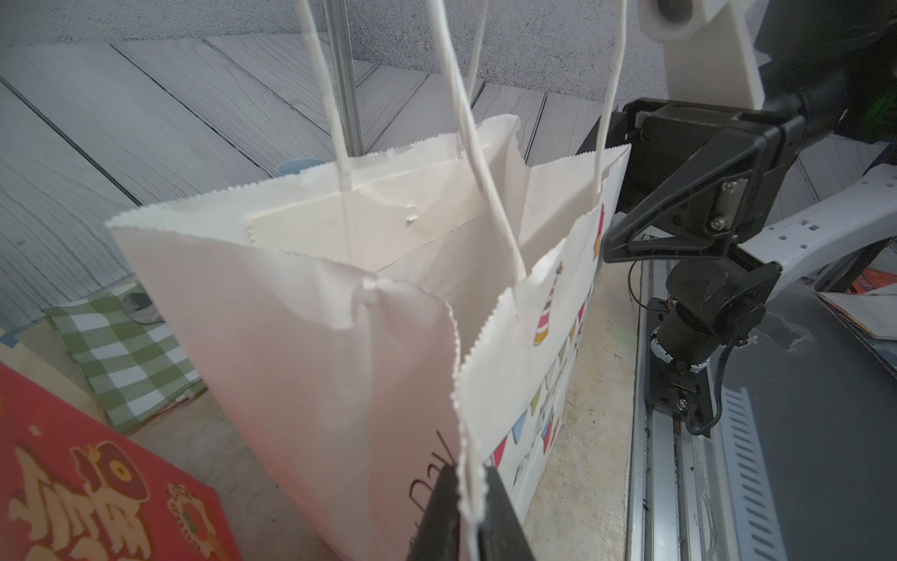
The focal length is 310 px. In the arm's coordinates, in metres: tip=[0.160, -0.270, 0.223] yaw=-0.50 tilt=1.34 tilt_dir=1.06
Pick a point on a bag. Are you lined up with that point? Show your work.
Bag: at (325, 281)
Where the gripper would land if it went straight down: (460, 476)
Error right in the image ≈ -0.039 m
Error up in the image ≈ 0.028 m
Image right, in the arm's axes = (cos(yaw), sin(yaw)) = (cos(-0.50), sin(-0.50)) = (0.878, -0.479)
Image up, in the arm's axes = (-sin(yaw), cos(yaw)) = (0.479, 0.878)
Move = error right × image right + error up × image up = -0.039 × (0.878, -0.479) + 0.028 × (0.479, 0.878) = (-0.021, 0.043) m
Target = tip + move = (0.160, -0.270) + (-0.021, 0.043) = (0.139, -0.227) m
Length of the move = √((-0.021)² + 0.043²) = 0.048 m
Lined up (within 0.02 m)? 0.048 ≥ 0.02, so no
